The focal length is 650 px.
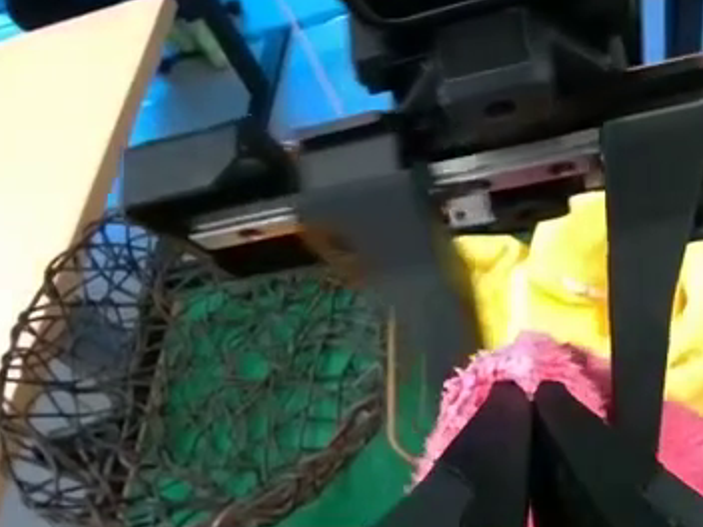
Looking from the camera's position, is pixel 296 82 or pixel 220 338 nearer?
pixel 220 338

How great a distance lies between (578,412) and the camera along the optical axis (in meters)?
0.087

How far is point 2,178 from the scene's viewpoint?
849mm

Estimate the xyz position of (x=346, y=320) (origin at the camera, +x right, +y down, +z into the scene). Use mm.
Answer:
(-2, 47, 537)

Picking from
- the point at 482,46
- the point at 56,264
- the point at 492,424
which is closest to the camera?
the point at 492,424

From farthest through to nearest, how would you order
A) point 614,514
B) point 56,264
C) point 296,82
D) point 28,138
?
point 296,82 > point 28,138 > point 56,264 > point 614,514

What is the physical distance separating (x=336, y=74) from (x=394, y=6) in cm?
218.4

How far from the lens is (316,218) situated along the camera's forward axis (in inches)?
6.09

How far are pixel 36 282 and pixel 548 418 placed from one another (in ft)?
2.309

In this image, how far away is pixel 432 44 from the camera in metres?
0.146

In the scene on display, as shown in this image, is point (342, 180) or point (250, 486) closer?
point (342, 180)

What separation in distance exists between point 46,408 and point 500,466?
51.4 cm

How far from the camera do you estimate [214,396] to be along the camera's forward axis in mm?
546

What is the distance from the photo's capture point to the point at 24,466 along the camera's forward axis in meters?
0.500

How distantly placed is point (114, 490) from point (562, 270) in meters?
0.360

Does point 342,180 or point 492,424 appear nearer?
point 492,424

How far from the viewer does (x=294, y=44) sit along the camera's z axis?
96.54 inches

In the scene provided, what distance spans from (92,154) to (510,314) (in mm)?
589

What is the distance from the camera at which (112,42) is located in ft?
3.168

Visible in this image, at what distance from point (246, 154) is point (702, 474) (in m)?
0.124

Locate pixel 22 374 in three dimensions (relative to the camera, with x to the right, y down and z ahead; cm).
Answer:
(-23.8, 8.3, 50.9)

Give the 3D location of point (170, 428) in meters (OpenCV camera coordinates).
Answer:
(-0.144, 0.135, 0.544)

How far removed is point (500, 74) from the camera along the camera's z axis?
139mm
